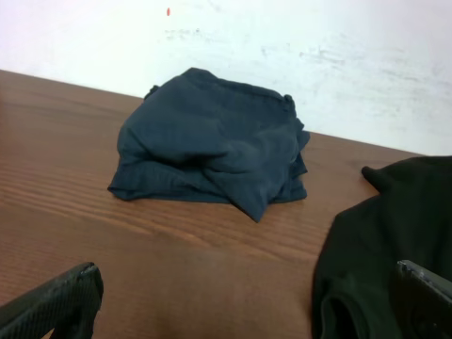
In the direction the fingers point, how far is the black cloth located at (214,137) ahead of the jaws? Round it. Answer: About 26 centimeters, forward only.
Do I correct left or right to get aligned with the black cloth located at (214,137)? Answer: I'm going with left.
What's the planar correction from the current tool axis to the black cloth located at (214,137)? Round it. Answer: You'd move 4 centimeters left and 5 centimeters down.
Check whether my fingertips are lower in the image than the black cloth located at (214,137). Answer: Yes.
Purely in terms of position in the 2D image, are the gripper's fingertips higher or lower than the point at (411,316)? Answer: In the 2D image, the gripper's fingertips appear higher than the point at (411,316).
